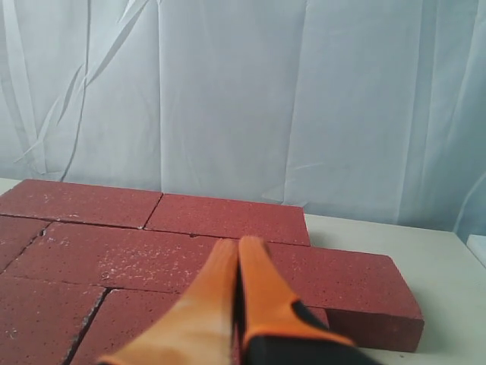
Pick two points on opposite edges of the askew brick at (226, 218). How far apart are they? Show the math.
Physical size ≈ 23.1 cm
Edges: (155, 211), (305, 226)
Size in the image = √((305 − 155)² + (226 − 211)²) = 151 px
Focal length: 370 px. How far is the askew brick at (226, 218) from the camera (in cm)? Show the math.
Depth = focal length × physical size ÷ size in the image = 370 × 23.1 ÷ 151 = 56.6 cm
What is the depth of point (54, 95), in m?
0.715
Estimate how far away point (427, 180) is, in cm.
70.6
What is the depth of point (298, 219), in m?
0.590
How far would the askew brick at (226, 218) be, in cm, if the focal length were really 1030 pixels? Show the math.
Depth = focal length × physical size ÷ size in the image = 1030 × 23.1 ÷ 151 = 157.6 cm
